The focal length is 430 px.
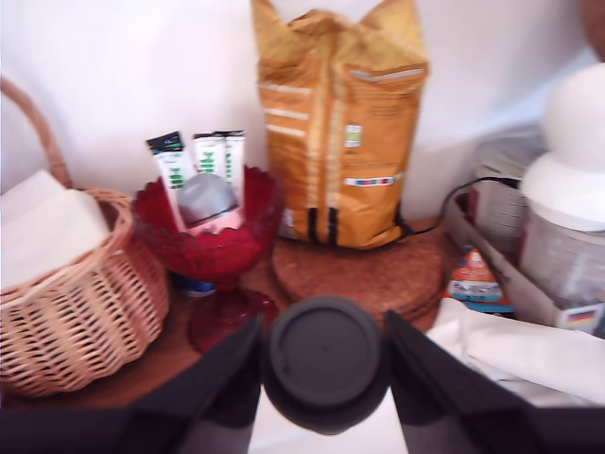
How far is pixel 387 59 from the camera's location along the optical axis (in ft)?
1.155

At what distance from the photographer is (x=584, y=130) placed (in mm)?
308

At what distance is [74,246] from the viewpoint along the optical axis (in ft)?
1.127

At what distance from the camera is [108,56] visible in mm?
402

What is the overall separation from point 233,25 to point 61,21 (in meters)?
0.151

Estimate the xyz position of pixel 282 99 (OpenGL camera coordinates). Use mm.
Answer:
(-22, 120, -407)

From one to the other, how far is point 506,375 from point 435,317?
0.087 meters

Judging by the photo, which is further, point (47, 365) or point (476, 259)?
point (476, 259)

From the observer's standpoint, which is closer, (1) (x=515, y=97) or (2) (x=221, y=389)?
(2) (x=221, y=389)

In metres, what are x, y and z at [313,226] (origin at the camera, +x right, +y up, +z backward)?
(0.008, 0.000, -0.454)

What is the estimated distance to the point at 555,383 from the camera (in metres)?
0.327

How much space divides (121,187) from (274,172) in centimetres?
17.3

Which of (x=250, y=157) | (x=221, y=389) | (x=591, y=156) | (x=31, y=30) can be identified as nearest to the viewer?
(x=221, y=389)

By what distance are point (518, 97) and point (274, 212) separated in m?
0.356

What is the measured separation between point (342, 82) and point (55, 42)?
0.261m

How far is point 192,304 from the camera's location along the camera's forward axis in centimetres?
46.9

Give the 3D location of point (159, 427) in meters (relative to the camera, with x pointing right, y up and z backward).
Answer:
(-0.022, -0.031, -0.065)

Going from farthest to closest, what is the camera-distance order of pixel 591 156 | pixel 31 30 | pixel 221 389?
pixel 31 30 > pixel 591 156 > pixel 221 389

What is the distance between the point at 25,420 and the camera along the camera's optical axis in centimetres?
5.8

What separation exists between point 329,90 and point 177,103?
0.163m

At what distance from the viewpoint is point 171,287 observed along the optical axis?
0.492 metres

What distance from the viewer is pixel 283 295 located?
1.538 feet

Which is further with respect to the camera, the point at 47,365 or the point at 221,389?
the point at 47,365
